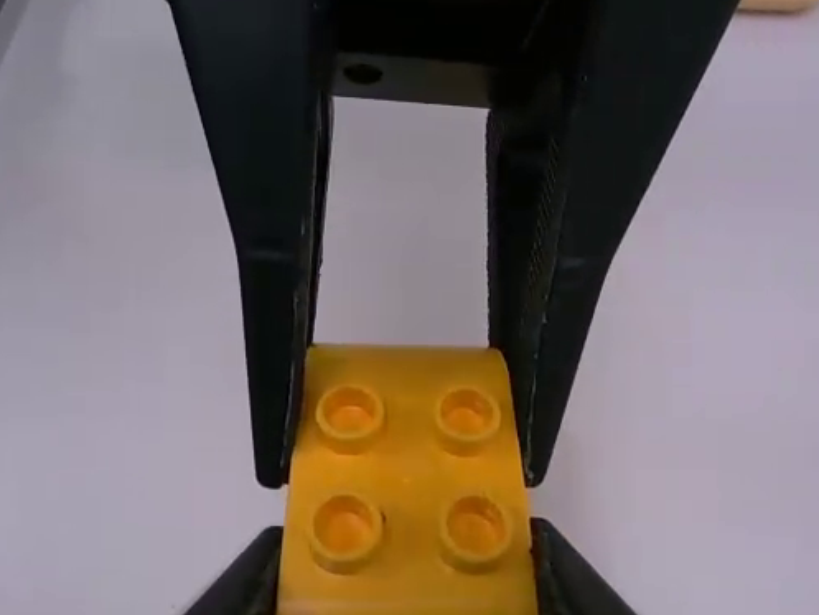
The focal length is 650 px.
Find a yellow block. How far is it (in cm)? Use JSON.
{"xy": [407, 602], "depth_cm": 7.7}
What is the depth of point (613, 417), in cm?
29.7
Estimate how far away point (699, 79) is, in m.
0.079
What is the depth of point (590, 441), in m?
0.291
